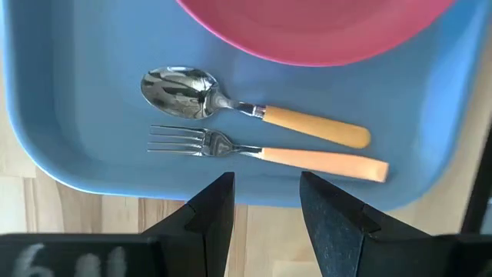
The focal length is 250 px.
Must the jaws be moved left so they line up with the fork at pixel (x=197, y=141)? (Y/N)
Y
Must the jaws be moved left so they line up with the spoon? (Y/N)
Y
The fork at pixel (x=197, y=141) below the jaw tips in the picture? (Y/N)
N
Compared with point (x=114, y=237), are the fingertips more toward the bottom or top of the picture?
top
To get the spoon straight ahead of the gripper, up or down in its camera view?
up
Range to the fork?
approximately 217 mm
